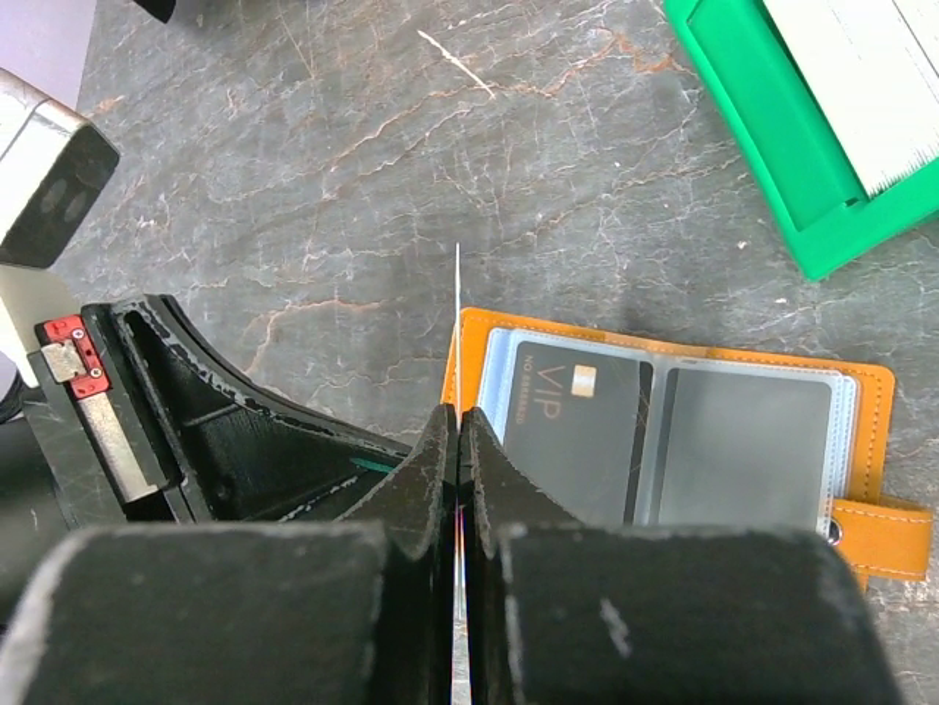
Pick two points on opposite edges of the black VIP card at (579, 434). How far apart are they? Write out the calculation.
Actual size ≈ 5.2 cm
Opposite edges: (507, 424), (642, 444)
Apparent size = √((642 − 507)² + (444 − 424)²) = 136 px
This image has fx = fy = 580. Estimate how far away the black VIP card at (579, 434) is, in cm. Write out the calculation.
Depth = focal length × actual size ÷ apparent size = 580 × 5.2 ÷ 136 = 22.2 cm
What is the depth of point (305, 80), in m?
0.35
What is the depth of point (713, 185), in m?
0.23
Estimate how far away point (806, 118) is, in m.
0.17
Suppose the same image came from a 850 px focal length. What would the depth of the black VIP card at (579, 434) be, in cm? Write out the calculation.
Depth = focal length × actual size ÷ apparent size = 850 × 5.2 ÷ 136 = 32.5 cm
